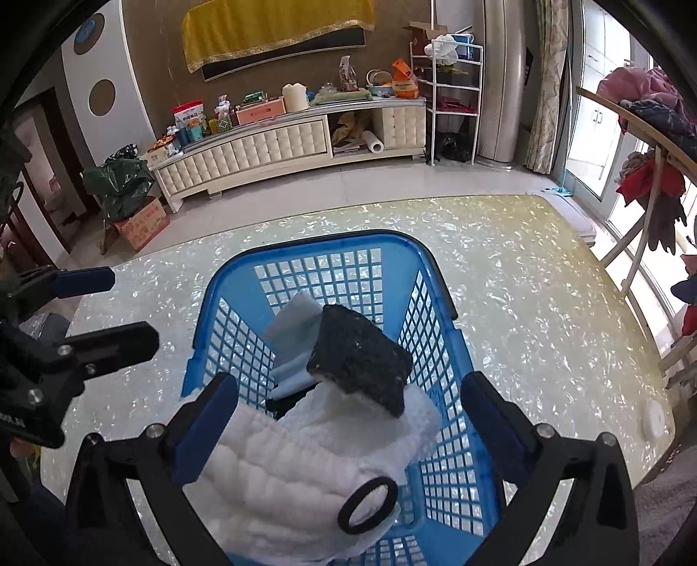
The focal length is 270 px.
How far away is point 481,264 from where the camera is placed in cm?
35.4

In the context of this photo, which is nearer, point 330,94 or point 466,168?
point 330,94

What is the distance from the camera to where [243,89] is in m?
1.21

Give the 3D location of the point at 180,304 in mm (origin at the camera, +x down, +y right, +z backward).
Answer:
(13, -274, -369)

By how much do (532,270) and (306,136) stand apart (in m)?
1.39

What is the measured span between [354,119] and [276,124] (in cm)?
54.1

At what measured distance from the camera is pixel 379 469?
145 mm

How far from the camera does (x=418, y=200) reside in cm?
46.6

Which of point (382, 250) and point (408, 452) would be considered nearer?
point (408, 452)

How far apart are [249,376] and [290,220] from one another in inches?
13.10

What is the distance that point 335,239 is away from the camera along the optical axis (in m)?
0.21

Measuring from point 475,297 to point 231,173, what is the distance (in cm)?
157.0

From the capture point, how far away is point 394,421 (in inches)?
6.18

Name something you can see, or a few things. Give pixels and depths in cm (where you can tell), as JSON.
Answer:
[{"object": "black ring", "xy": [367, 505]}, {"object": "white quilted cloth", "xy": [279, 470], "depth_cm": 11.9}, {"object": "table", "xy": [522, 283], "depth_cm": 32.5}]

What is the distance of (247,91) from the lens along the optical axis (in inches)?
48.19

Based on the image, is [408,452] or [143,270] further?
[143,270]

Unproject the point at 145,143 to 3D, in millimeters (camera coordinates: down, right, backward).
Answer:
(-1123, -1501, -1272)

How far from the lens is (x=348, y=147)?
1454 millimetres
